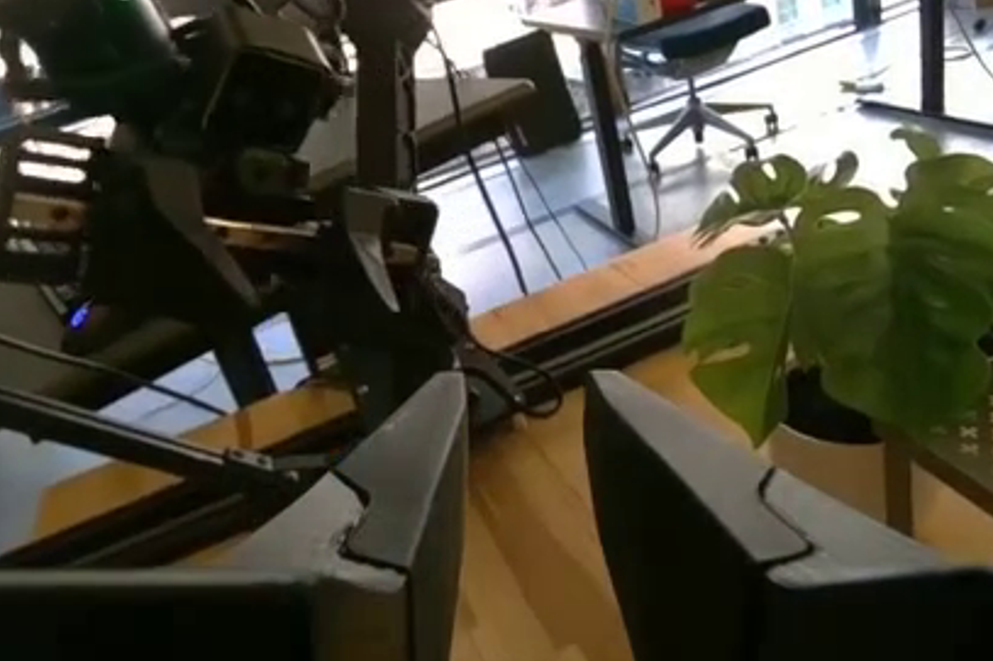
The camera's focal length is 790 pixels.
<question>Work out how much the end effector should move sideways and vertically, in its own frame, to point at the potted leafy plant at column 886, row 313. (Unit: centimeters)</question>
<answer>Right 16.8 centimeters, down 8.0 centimeters</answer>
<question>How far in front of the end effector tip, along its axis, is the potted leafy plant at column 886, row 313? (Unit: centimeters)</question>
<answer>20.6 centimeters</answer>
